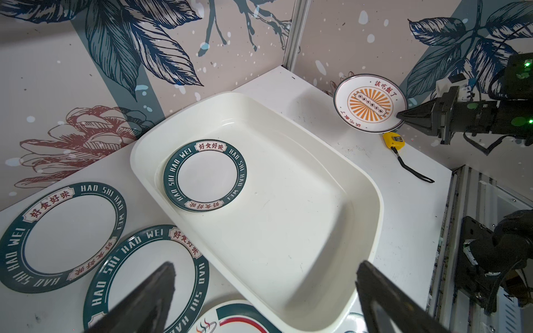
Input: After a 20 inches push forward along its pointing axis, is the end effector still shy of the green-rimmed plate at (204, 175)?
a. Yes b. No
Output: b.
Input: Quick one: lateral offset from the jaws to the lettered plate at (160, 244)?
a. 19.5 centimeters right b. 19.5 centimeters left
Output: b.
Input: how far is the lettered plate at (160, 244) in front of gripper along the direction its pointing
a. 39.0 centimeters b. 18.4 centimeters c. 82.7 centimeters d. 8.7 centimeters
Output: b.
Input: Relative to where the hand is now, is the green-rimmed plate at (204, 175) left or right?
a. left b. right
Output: a.
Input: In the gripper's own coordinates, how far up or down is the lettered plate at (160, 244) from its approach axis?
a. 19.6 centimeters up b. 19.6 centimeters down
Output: b.
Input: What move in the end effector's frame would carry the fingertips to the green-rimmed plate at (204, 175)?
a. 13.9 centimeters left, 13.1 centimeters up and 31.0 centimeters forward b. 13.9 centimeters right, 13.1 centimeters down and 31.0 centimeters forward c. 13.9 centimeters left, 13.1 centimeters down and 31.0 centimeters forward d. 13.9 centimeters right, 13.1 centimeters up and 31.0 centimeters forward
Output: c.
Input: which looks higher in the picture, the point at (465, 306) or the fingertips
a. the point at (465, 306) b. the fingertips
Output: b.
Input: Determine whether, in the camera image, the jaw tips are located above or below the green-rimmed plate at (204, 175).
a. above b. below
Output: b.
